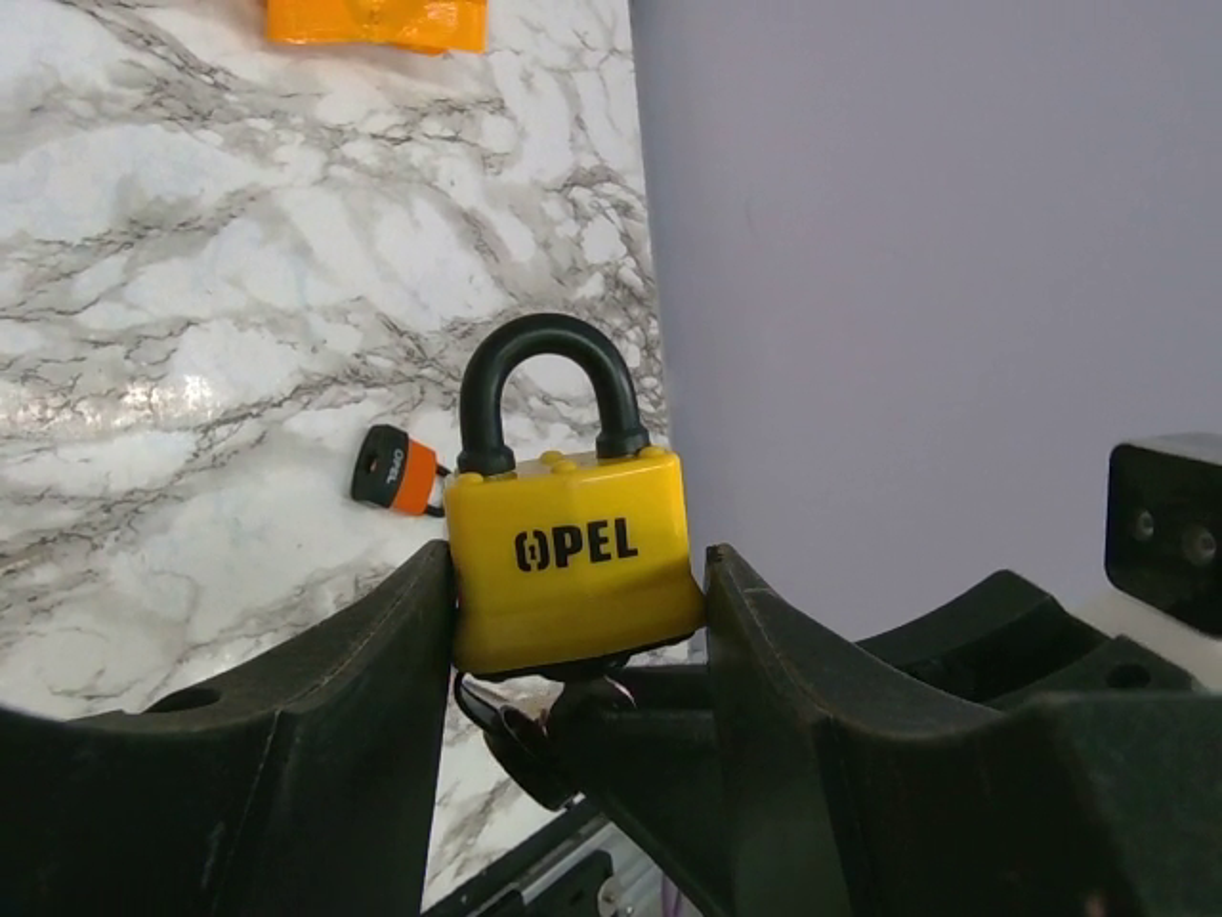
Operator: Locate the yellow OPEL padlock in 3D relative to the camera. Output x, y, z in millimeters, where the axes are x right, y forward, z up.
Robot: -9, 133, -13
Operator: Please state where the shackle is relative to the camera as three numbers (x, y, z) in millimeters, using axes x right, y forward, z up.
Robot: -13, 140, 25
